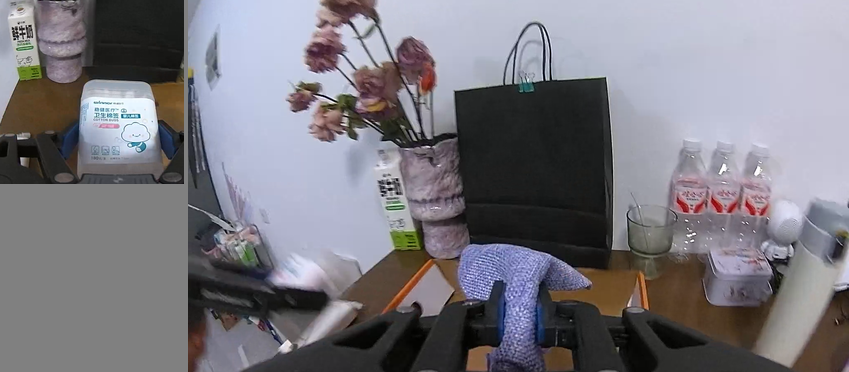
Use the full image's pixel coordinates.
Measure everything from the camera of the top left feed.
does the spot at (46, 69) sit further than 420 millimeters away from the lens
Write 1 for yes and 0 for no.
Answer:
1
Depth to the spot at (123, 9), please.
Answer:
398 millimeters.
From the milk carton at (25, 40), how far is the spot at (123, 9)?
Answer:
266 millimeters.
Tell me the distance from the viewpoint to the spot at (117, 89).
Answer:
142 millimeters.
So how far away from us is the milk carton at (25, 40) in this picture?
Answer:
460 millimeters.
